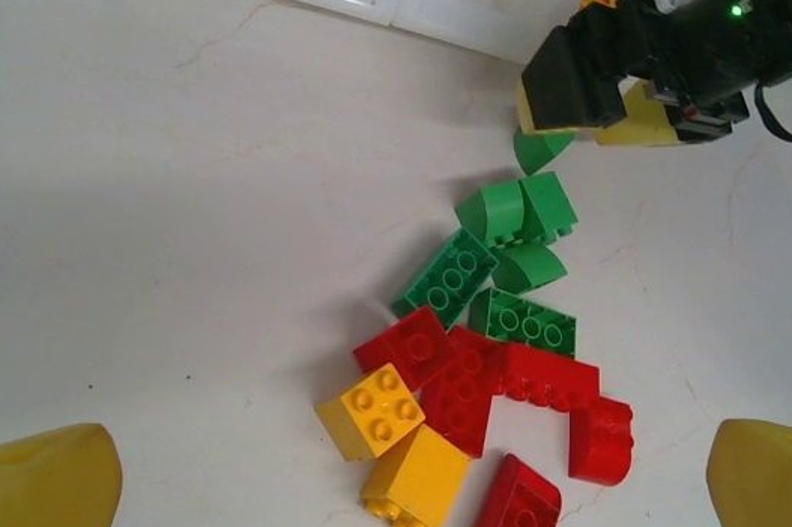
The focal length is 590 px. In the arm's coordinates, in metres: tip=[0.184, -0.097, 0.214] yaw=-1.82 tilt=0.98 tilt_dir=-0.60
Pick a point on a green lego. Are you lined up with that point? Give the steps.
Green lego: pixel (459, 271)
Going straight down, the gripper lands at: (203, 494)
Error right in the picture ≈ 0.121 m
Error up in the picture ≈ 0.117 m
Picture right, in the arm's axes = (cos(yaw), sin(yaw)) = (cos(-1.82), sin(-1.82)) = (-0.247, -0.969)
Picture up, in the arm's axes = (-sin(yaw), cos(yaw)) = (0.969, -0.247)
Move = error right · picture right + error up · picture up = 0.121 · (-0.247, -0.969) + 0.117 · (0.969, -0.247) = (0.083, -0.146) m
Target = tip + move = (0.184, -0.097) + (0.083, -0.146) = (0.267, -0.243) m
Distance to move = √(0.083² + (-0.146)²) = 0.168 m
Lined up (within 0.02 m)? 0.168 ≥ 0.02, so no
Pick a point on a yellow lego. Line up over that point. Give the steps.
Yellow lego: pixel (365, 421)
Going straight down, the gripper lands at: (203, 494)
Error right in the picture ≈ 0.061 m
Error up in the picture ≈ 0.030 m
Picture right, in the arm's axes = (cos(yaw), sin(yaw)) = (cos(-1.82), sin(-1.82)) = (-0.247, -0.969)
Picture up, in the arm's axes = (-sin(yaw), cos(yaw)) = (0.969, -0.247)
Move = error right · picture right + error up · picture up = 0.061 · (-0.247, -0.969) + 0.030 · (0.969, -0.247) = (0.014, -0.067) m
Target = tip + move = (0.184, -0.097) + (0.014, -0.067) = (0.198, -0.164) m
Distance to move = √(0.014² + (-0.067)²) = 0.068 m
Already lined up (within 0.02 m)? 0.068 ≥ 0.02, so no
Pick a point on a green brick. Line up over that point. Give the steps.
Green brick: pixel (529, 268)
Going straight down, the gripper lands at: (203, 494)
Error right in the picture ≈ 0.167 m
Error up in the picture ≈ 0.125 m
Picture right, in the arm's axes = (cos(yaw), sin(yaw)) = (cos(-1.82), sin(-1.82)) = (-0.247, -0.969)
Picture up, in the arm's axes = (-sin(yaw), cos(yaw)) = (0.969, -0.247)
Move = error right · picture right + error up · picture up = 0.167 · (-0.247, -0.969) + 0.125 · (0.969, -0.247) = (0.080, -0.193) m
Target = tip + move = (0.184, -0.097) + (0.080, -0.193) = (0.264, -0.290) m
Distance to move = √(0.080² + (-0.193)²) = 0.209 m
Already lined up (within 0.02 m)? 0.209 ≥ 0.02, so no
